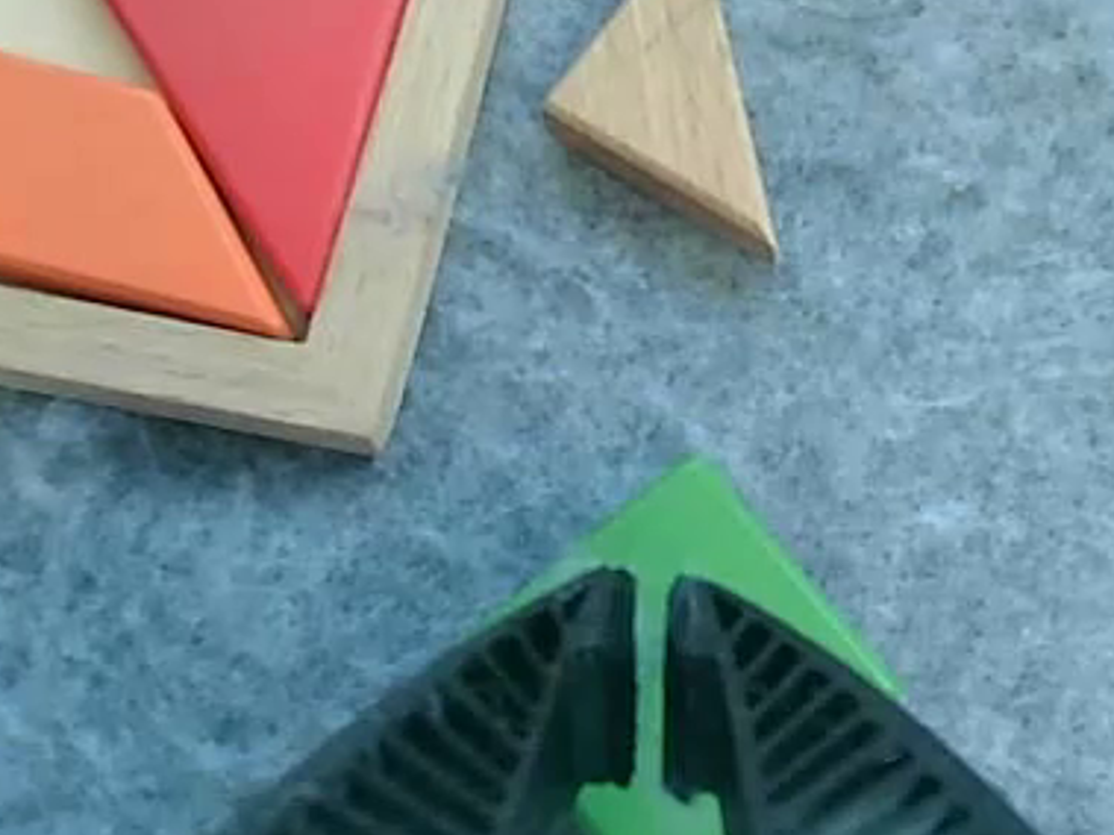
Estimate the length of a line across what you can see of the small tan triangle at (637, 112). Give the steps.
True span ≈ 2.3 cm
Edges: (555, 132), (741, 89)
Span in the image = sqrt((741 - 555)^2 + (132 - 89)^2) = 191 px
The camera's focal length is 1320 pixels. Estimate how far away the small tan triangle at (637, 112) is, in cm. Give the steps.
Distance from the camera = focal length * true span / span in the image = 1320 * 2.3 / 191 = 15.9 cm
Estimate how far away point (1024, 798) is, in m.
0.146
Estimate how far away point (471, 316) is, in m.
0.159
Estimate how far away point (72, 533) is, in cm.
14.8
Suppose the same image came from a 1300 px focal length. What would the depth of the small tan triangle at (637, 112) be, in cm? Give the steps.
Distance from the camera = focal length * true span / span in the image = 1300 * 2.3 / 191 = 15.7 cm
